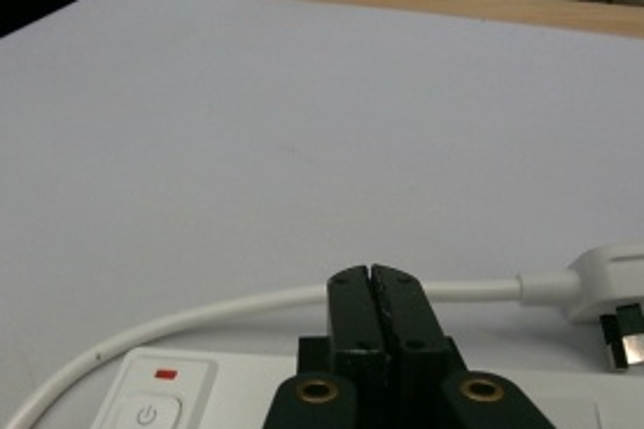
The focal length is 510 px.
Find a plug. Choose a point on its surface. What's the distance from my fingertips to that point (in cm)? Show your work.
Where the fingertips would meet: at (366, 304), depth ≈ 11.2 cm
Plug: at (631, 283), depth ≈ 14.1 cm
Ahead = object depth - fingertip depth = 14.1 - 11.2 = 2.9 cm
Right of the fingertips ≈ 7.6 cm
Down from the fingertips ≈ -0.4 cm
Total distance = √(ahead² + right² + down²) = √(2.9² + 7.6² + (-0.4)²) = 8.1 cm
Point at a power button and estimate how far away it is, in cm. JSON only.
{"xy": [150, 411], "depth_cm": 14.1}
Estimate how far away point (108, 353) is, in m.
0.18
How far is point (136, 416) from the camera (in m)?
0.14
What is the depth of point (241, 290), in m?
0.20
